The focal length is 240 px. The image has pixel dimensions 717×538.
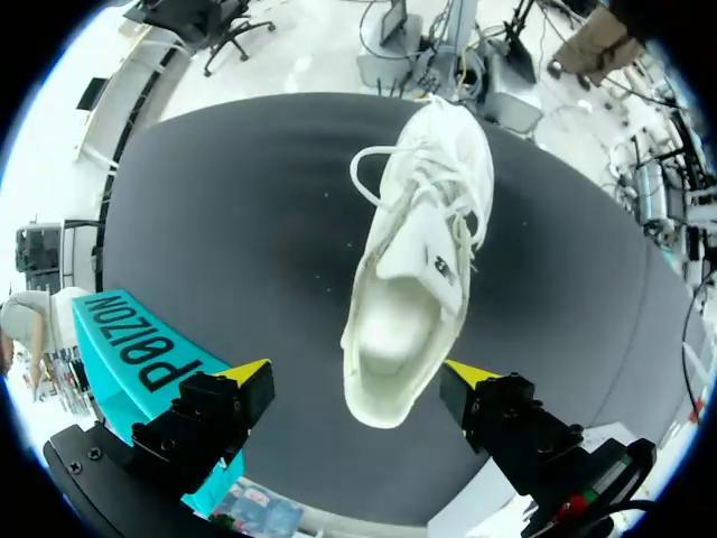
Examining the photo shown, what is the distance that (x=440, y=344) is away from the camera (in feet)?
0.53

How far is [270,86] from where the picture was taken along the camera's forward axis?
1.01m

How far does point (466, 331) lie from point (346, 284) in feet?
0.46

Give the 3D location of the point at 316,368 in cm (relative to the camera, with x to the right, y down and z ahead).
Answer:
(-5.1, 11.1, 26.4)

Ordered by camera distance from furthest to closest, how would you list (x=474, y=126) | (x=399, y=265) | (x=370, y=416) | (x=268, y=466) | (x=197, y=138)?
1. (x=268, y=466)
2. (x=197, y=138)
3. (x=474, y=126)
4. (x=370, y=416)
5. (x=399, y=265)

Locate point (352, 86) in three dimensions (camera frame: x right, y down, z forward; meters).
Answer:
(-0.035, -0.979, 0.947)

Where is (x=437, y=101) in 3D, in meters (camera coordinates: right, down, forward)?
(0.073, -0.161, 0.168)

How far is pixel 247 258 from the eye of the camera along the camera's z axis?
10.54 inches

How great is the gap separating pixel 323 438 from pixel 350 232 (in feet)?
0.92

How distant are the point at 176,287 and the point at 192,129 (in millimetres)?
273

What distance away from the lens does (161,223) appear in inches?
11.62

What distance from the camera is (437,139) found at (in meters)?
0.16

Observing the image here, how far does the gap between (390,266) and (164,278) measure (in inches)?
15.56

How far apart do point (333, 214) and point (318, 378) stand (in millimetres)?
191

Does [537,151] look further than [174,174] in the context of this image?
No

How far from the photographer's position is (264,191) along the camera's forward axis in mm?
257

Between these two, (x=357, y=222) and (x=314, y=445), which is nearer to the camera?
(x=357, y=222)

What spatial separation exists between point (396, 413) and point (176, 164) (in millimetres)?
465

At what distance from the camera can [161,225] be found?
0.969 feet

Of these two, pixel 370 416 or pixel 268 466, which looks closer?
pixel 370 416

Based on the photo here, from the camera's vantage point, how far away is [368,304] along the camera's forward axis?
0.17 meters

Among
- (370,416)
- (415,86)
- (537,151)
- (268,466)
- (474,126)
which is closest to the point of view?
(370,416)

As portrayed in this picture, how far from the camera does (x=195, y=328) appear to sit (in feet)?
0.97
